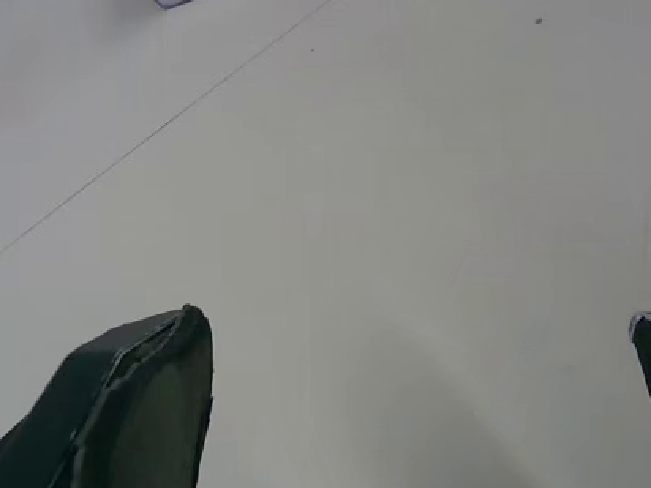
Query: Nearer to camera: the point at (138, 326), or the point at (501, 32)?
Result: point at (138, 326)
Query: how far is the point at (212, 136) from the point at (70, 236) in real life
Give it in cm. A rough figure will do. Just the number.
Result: 9
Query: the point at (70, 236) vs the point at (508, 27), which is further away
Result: point at (70, 236)
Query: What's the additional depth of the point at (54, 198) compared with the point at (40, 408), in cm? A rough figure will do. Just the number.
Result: 30
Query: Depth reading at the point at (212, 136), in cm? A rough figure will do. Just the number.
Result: 32
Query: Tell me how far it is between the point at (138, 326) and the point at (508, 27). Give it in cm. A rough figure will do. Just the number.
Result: 23
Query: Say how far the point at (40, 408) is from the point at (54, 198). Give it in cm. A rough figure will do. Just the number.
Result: 32
